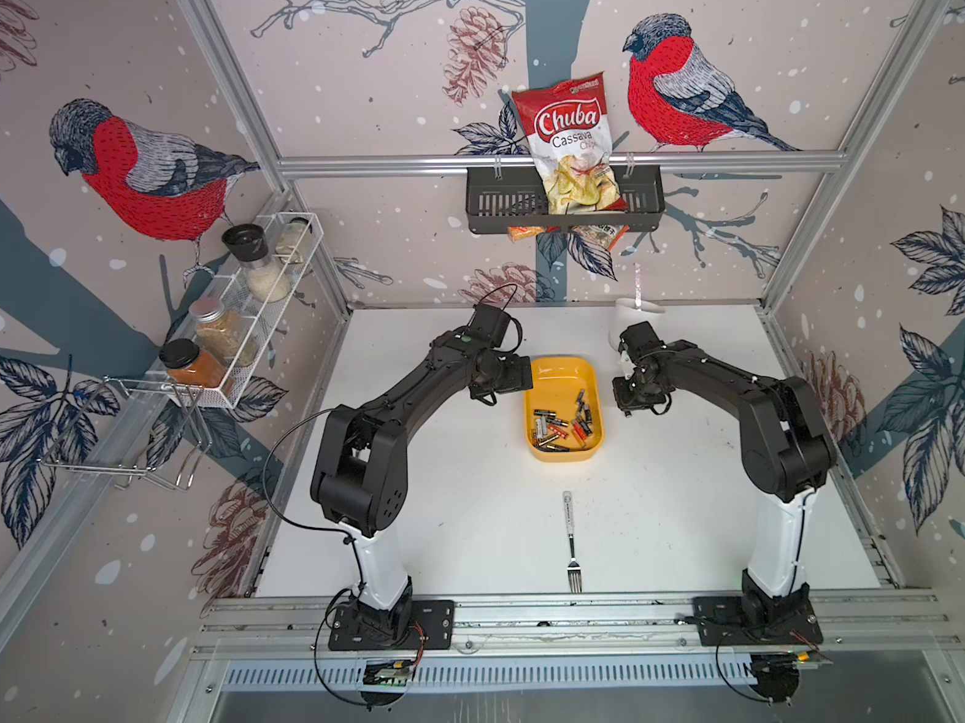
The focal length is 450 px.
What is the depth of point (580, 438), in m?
0.964
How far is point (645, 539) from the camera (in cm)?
84.2
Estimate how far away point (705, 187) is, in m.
1.040
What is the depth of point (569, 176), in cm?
86.5
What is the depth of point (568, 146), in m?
0.845
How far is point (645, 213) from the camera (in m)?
0.950
